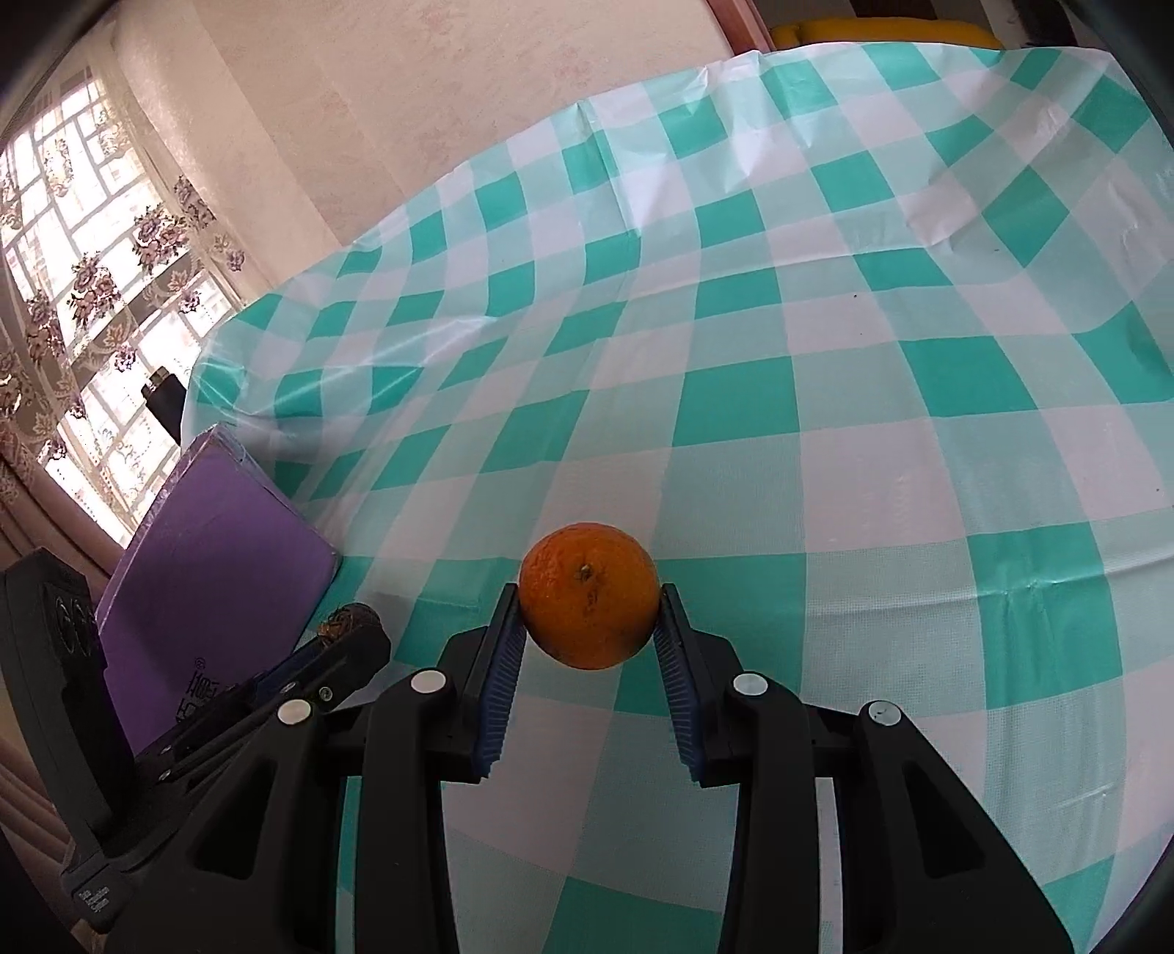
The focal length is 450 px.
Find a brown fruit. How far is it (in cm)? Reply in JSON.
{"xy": [588, 591], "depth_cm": 10.4}
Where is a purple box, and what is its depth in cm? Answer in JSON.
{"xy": [218, 584], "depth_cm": 18.7}
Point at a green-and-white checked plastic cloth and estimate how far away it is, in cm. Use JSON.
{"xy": [833, 323], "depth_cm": 20.7}
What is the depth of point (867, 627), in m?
0.111
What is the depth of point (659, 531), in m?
0.171
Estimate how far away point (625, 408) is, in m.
0.234
